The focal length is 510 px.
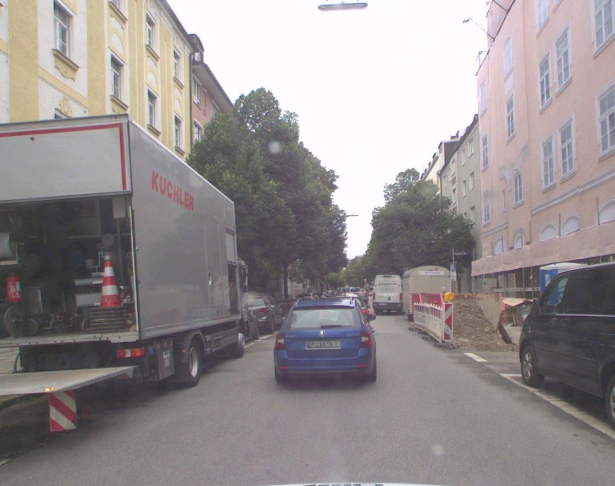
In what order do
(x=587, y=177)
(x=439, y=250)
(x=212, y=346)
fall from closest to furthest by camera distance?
(x=212, y=346), (x=587, y=177), (x=439, y=250)

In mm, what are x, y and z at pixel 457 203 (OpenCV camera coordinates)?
(13859, -3480, 46677)

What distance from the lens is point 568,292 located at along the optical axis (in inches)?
268

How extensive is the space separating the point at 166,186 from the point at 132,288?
1967 millimetres

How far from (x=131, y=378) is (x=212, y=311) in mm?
3447

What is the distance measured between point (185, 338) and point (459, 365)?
5645 mm

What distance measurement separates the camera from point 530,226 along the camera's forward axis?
21.3 m

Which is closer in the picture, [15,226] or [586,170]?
[15,226]

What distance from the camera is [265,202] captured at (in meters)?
23.4

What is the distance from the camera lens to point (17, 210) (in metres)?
7.31

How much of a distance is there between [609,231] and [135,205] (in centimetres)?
1355

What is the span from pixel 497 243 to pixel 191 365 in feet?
78.3

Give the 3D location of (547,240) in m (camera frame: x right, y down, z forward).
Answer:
(9.43, -0.07, 19.61)

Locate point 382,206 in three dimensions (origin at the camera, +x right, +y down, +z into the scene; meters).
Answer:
(6.31, -2.89, 42.52)

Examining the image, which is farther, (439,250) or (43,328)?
(439,250)

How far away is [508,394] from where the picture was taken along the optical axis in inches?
290

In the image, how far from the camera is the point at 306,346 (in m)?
7.81

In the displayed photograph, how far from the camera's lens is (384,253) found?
40024 millimetres

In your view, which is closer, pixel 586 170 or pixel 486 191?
pixel 586 170

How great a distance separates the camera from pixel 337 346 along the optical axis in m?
7.85

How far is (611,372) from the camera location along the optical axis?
18.4ft

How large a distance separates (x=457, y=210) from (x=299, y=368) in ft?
136

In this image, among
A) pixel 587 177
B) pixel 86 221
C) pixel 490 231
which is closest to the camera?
pixel 86 221
